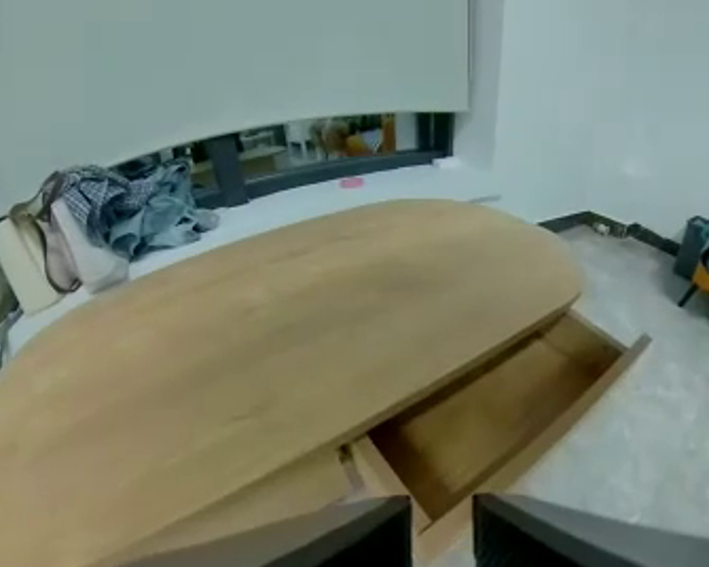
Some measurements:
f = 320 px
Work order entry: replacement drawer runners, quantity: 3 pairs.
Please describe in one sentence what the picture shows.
The picture shows a room containing a light wooden surface with rounded ends and an open compartment beneath it, beside a white ledge bearing fabric items and bags under a partly lowered blind.
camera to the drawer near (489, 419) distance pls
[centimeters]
32.5
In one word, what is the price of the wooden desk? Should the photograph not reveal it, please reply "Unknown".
Unknown
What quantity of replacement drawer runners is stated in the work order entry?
The work order entry states a quantity of 3 pairs.
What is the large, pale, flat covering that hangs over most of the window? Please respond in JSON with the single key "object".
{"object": "window blind"}
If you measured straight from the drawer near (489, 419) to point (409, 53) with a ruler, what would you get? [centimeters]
118.9
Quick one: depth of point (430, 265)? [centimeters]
44.0
